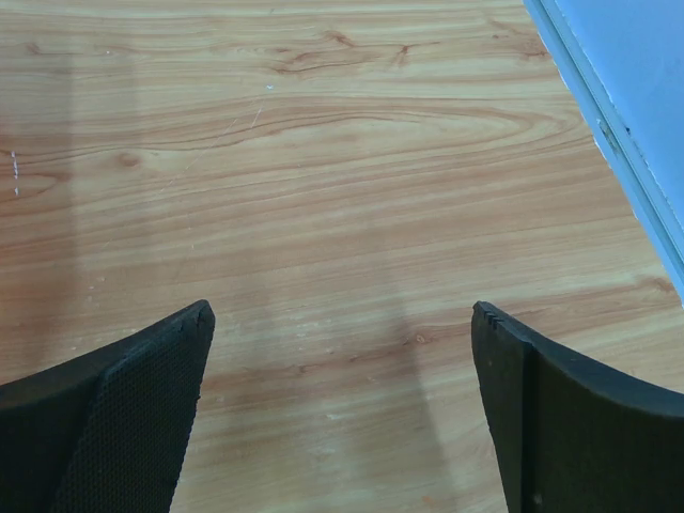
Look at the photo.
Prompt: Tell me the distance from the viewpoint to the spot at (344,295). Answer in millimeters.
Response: Around 208 millimeters.

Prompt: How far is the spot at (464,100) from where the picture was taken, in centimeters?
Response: 26.8 centimeters, roughly.

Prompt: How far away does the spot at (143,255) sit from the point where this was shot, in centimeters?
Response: The depth is 20.2 centimeters.

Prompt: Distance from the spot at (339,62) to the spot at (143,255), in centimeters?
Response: Estimated: 15.3 centimeters.

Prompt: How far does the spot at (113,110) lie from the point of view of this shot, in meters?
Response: I'd estimate 0.230 meters.

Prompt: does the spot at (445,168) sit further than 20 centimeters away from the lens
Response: Yes.

